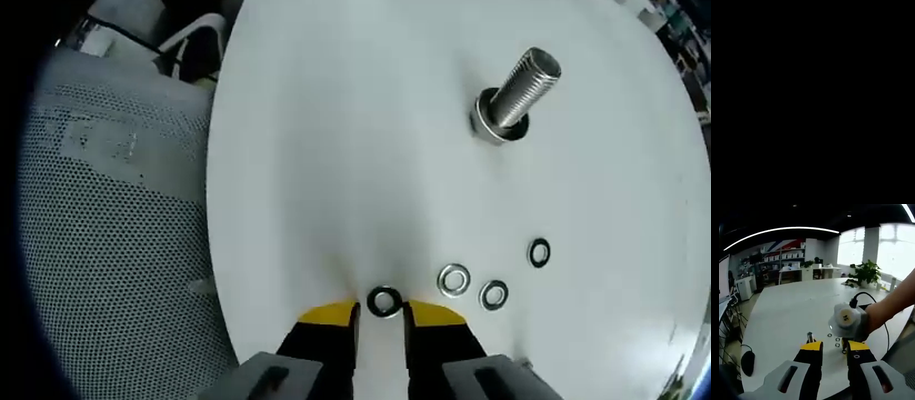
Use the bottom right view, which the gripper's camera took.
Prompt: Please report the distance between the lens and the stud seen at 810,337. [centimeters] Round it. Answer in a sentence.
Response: Seen from the camera, the stud seen at 810,337 lies at a depth of 27 cm.

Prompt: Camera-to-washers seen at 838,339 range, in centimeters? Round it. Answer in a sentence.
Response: The distance between the lens and the washers seen at 838,339 is 32 cm.

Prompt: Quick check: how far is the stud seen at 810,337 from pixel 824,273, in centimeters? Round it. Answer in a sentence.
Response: The vector from the stud seen at 810,337 to pixel 824,273 has a length of 370 cm.

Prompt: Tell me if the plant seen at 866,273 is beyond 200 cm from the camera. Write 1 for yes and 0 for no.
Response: 0

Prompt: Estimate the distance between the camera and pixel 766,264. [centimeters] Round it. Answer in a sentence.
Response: Pixel 766,264 lies at roughly 411 cm from the camera.

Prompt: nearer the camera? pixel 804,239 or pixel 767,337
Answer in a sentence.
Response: For pixel 804,239 versus pixel 767,337, closer to the camera is pixel 767,337.

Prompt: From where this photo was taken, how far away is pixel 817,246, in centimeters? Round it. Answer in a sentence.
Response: Pixel 817,246 sits 464 cm from the camera.

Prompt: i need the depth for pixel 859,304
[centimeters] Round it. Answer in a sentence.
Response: From where the picture was taken, pixel 859,304 is about 58 cm away.

